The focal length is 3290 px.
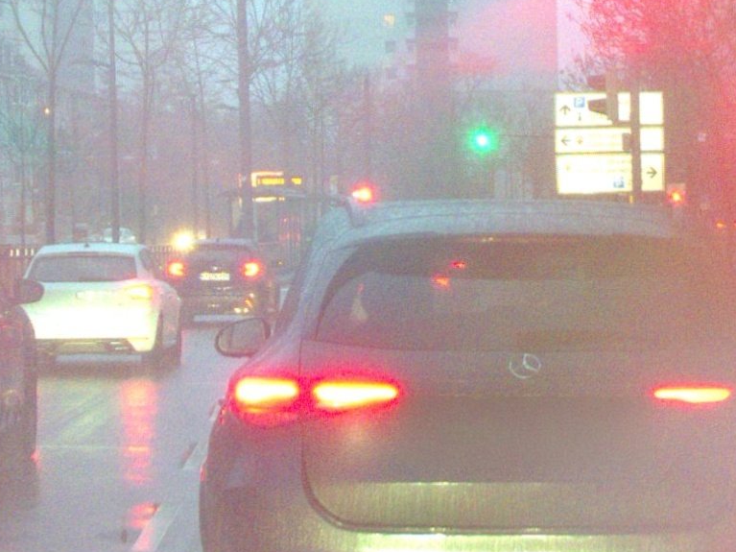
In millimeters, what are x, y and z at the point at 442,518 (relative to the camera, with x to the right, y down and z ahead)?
(201, 646, 8811)

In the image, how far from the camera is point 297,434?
8.85 meters

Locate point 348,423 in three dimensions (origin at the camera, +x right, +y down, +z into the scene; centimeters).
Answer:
(-5, 40, 886)

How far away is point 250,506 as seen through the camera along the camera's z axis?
29.0 ft

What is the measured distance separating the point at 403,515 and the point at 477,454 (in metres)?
0.26

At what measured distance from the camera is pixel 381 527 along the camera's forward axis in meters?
8.75

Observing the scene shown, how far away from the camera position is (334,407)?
8.78 metres

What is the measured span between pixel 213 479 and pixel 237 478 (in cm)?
6

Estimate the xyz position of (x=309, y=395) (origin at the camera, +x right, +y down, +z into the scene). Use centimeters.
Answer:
(-16, 32, 879)

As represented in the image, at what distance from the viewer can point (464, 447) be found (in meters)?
8.83

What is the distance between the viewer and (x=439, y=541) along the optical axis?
346 inches

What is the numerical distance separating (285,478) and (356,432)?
226 mm

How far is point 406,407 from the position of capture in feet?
28.9

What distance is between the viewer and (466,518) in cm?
882

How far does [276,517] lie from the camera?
8823mm
